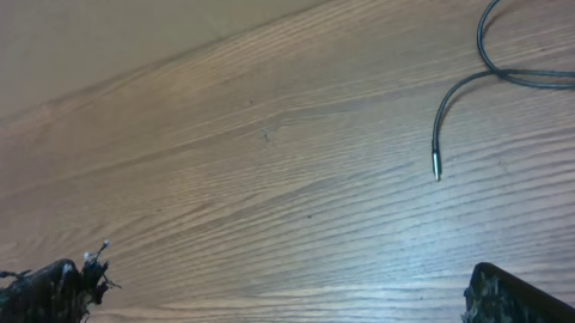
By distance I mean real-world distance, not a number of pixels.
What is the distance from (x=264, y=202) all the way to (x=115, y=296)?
24.8cm

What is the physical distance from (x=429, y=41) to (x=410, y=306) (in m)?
0.306

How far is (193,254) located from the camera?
0.507m

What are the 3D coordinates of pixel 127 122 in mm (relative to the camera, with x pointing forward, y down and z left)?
(623, -63, 261)

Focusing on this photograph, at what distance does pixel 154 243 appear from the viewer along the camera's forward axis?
0.534 m

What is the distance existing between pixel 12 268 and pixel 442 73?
0.704 m

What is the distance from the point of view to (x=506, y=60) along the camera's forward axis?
0.430m

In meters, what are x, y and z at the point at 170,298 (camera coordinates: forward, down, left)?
(0.500, 0.174, 0.149)

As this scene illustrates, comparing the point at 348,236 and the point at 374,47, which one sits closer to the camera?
the point at 348,236

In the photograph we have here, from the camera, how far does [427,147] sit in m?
0.435

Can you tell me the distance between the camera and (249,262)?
1.560 feet

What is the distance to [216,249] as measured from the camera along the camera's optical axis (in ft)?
1.628

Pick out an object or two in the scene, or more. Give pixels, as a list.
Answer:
- looped cable (500, 72)

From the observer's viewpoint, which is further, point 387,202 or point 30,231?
point 30,231

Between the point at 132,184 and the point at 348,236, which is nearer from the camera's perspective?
the point at 348,236

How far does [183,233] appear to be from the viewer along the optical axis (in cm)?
52.1

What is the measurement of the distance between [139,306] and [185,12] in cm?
40.6

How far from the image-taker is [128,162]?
59.7 cm
